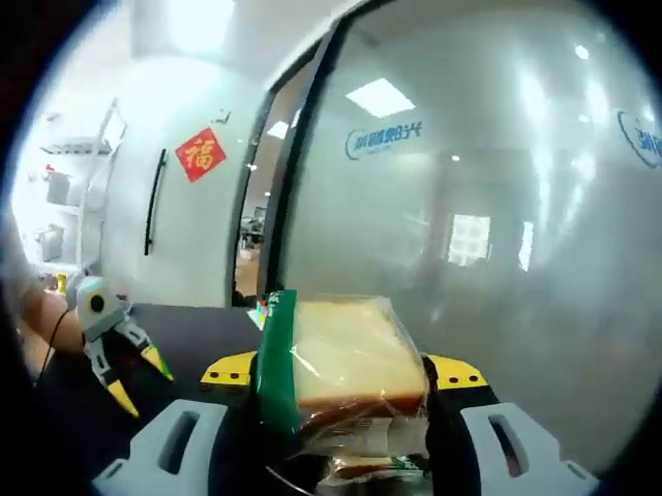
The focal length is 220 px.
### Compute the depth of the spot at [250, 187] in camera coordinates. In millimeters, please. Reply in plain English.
The distance between the lens and the spot at [250, 187] is 1539 mm.

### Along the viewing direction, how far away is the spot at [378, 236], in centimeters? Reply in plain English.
Relative to the camera, the spot at [378, 236] sits at a depth of 44.2 cm.

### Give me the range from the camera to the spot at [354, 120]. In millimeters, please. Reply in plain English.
The camera sees the spot at [354, 120] at a depth of 540 mm.

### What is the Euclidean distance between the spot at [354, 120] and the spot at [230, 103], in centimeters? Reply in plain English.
The Euclidean distance from the spot at [354, 120] to the spot at [230, 103] measures 149.4 cm.

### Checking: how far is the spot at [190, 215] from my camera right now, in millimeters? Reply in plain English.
From the lens, the spot at [190, 215] is about 1351 mm away.

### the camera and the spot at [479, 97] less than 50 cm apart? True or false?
true

